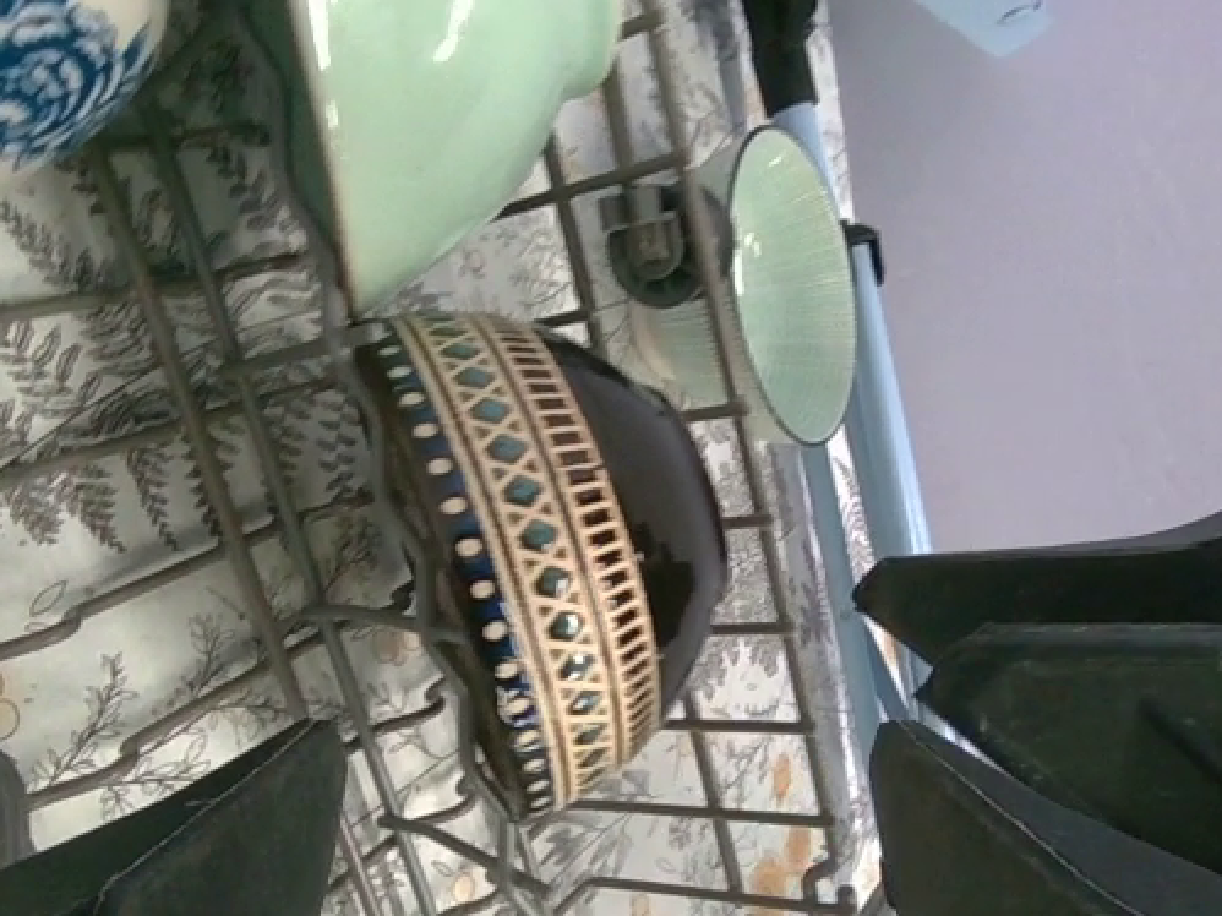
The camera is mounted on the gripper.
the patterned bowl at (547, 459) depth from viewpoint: 0.184 m
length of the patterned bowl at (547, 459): 0.088 m
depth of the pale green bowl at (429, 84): 0.165 m
